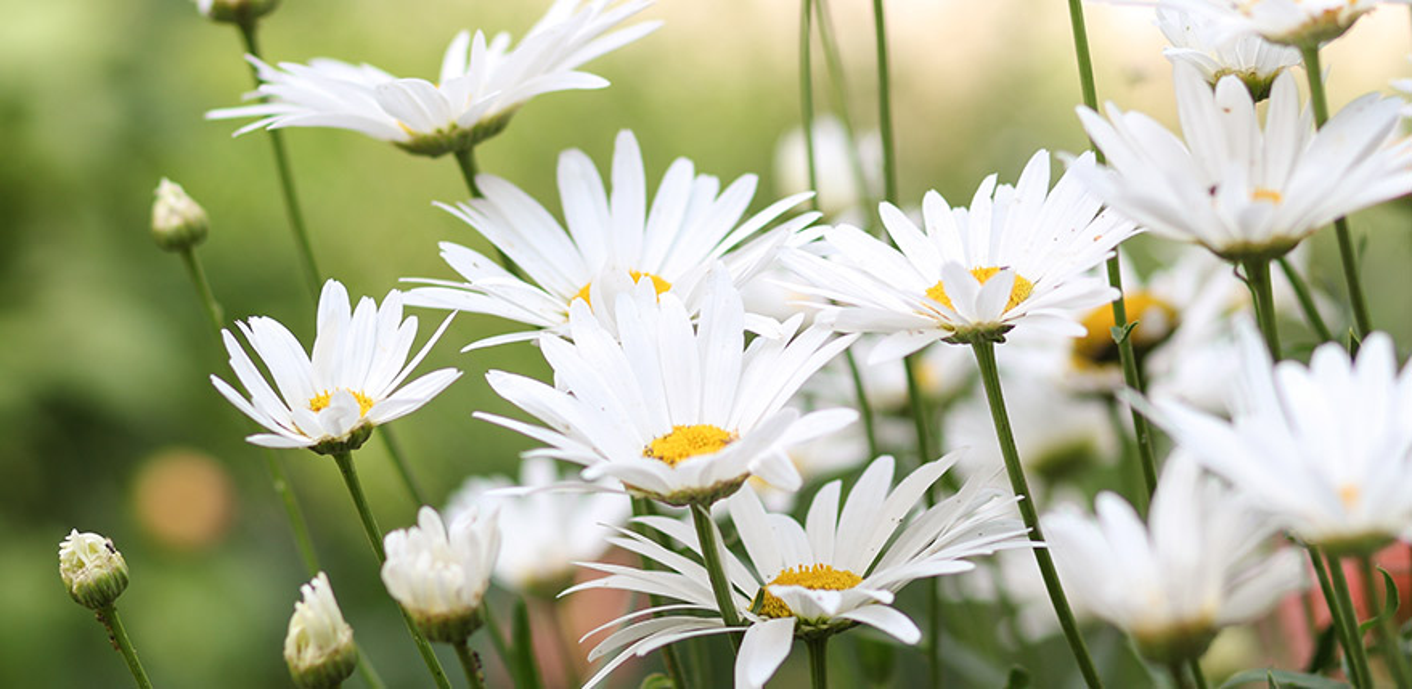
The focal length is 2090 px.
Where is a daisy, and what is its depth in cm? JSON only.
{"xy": [604, 240], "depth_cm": 33.2}
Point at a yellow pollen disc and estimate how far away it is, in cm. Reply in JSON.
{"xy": [983, 277], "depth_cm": 29.3}
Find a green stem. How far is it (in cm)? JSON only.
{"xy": [1343, 222], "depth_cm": 28.9}
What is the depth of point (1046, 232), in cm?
29.2
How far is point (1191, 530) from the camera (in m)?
0.232
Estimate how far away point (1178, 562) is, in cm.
23.3
